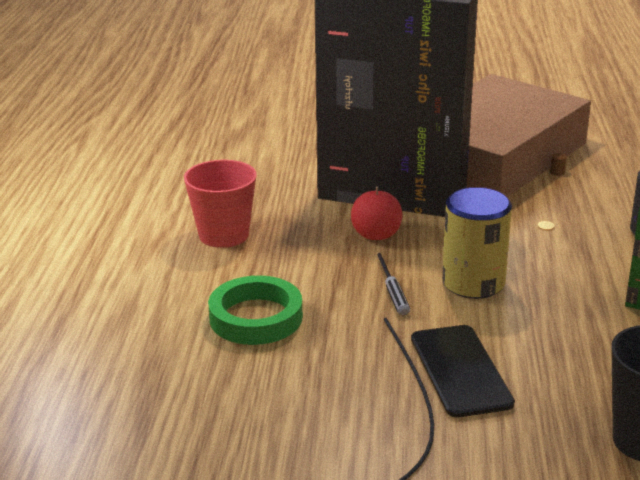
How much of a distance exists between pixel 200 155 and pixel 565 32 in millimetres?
819

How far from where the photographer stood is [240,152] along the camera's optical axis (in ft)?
5.33

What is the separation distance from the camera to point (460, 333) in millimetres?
1200

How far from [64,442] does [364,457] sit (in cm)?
28.9

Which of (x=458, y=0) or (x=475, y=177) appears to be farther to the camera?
(x=475, y=177)

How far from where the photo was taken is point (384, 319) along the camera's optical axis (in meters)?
1.23

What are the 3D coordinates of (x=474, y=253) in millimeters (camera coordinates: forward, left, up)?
(1241, -173, -15)

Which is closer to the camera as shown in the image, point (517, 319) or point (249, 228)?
point (517, 319)

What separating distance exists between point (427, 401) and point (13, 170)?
0.77 m

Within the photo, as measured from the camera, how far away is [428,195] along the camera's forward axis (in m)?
1.44

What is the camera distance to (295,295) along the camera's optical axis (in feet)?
4.07

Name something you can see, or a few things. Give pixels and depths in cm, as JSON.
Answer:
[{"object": "can", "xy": [476, 242], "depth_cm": 123.3}, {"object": "screwdriver", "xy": [395, 290], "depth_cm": 126.6}]

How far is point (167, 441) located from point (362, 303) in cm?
30.9

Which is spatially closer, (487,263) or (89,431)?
(89,431)

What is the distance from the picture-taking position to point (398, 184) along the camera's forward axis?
4.737ft

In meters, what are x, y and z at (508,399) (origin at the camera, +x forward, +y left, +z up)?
(1.099, -0.188, -0.159)

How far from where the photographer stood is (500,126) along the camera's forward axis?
5.005 feet

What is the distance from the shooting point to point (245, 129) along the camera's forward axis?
5.569ft
